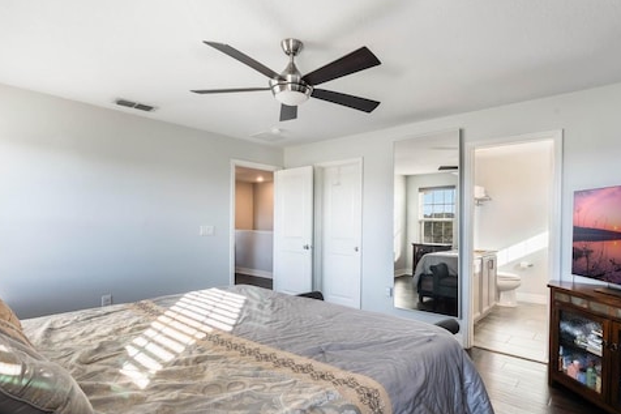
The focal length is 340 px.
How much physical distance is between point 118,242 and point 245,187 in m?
5.31

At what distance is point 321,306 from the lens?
2.37 meters

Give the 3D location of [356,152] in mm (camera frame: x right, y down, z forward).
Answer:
(652, -726, 4629)

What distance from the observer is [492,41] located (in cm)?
216

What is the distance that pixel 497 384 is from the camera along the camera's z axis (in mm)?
2633

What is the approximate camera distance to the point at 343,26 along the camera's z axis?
6.81 ft

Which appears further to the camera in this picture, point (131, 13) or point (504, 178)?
point (504, 178)

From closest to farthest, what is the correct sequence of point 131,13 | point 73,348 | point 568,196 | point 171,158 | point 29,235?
point 73,348 < point 131,13 < point 568,196 < point 29,235 < point 171,158

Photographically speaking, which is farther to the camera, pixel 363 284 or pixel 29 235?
pixel 363 284

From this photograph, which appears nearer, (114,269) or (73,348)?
(73,348)

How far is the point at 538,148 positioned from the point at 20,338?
5.94m

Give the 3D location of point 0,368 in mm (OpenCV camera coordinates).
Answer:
(-735, 391, 889)

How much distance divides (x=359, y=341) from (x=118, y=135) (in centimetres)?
350

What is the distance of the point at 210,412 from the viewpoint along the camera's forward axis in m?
1.08

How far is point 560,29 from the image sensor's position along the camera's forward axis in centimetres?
198

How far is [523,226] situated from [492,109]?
2923 millimetres

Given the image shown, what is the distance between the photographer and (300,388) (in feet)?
3.98

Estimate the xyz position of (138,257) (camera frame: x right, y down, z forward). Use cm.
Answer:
(-187, 58, 402)

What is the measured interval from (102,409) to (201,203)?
3560mm

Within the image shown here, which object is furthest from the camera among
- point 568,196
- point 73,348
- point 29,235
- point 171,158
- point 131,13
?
point 171,158

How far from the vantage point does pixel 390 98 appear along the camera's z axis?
323 centimetres

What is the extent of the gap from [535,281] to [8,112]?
22.3ft

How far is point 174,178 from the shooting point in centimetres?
434
